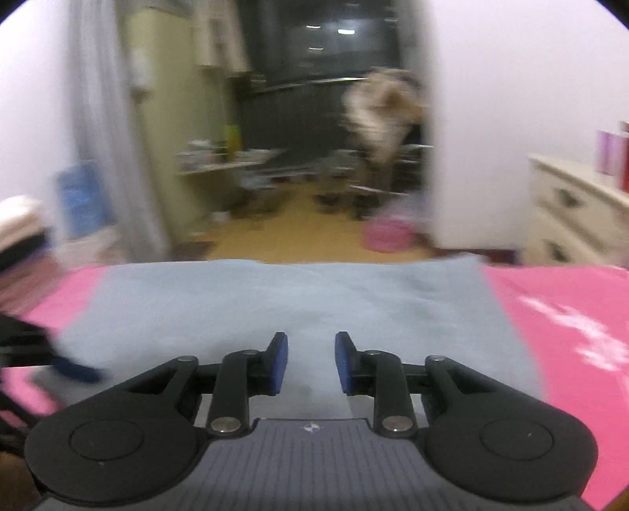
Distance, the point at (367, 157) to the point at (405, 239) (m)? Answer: roughly 0.541m
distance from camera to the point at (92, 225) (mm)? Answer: About 1185mm from the camera.
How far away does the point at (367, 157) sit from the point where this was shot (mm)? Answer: I'd estimate 1559mm.
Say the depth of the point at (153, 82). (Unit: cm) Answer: 131.9cm from the camera.
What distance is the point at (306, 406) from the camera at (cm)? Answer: Somewhere near 18.8cm.
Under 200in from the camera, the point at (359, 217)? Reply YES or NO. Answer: YES.
